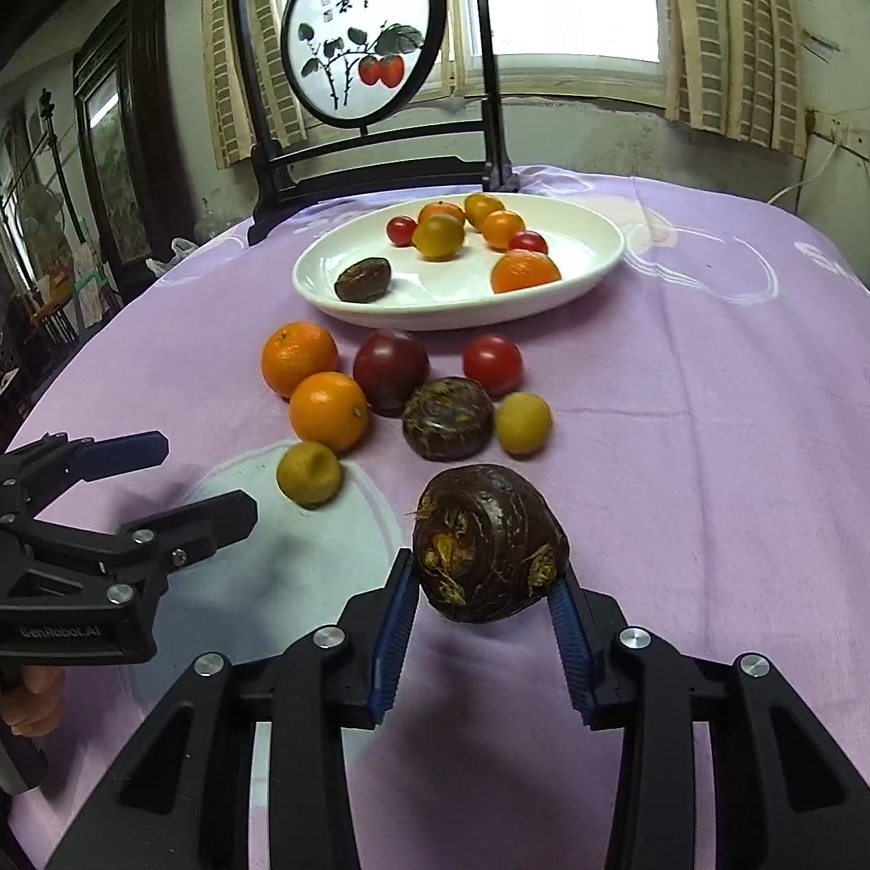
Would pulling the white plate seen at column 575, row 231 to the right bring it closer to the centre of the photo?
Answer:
no
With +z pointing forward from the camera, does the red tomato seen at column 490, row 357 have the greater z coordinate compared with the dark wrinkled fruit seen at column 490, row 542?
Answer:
yes
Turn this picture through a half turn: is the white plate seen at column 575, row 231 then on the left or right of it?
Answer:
left
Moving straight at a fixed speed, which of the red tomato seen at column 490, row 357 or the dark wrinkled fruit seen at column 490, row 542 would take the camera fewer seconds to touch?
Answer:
the dark wrinkled fruit
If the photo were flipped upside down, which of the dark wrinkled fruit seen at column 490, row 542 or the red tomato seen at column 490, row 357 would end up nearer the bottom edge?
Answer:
the red tomato
